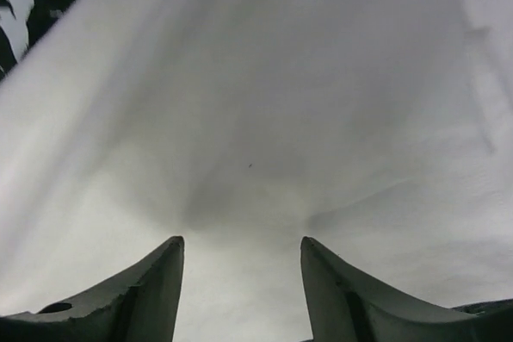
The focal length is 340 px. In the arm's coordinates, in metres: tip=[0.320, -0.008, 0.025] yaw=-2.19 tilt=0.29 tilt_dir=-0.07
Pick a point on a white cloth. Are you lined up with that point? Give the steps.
White cloth: at (243, 123)
Where the gripper would land: (245, 227)
Offset right in the picture ≈ 0.000 m
Offset up in the picture ≈ 0.052 m
Picture right, in the arm's axes = (cos(yaw), sin(yaw)) = (cos(-2.19), sin(-2.19)) = (-0.580, -0.814)
Picture up, in the arm's axes = (-sin(yaw), cos(yaw)) = (0.814, -0.580)
Move = offset right × picture right + offset up × picture up = 0.000 × (-0.580, -0.814) + 0.052 × (0.814, -0.580) = (0.042, -0.030) m
Goal = tip + move = (0.320, -0.008) + (0.042, -0.030) = (0.362, -0.038) m
Distance to move = √(0.042² + (-0.030)²) = 0.052 m
Lined up (within 0.02 m)? 0.052 ≥ 0.02, so no
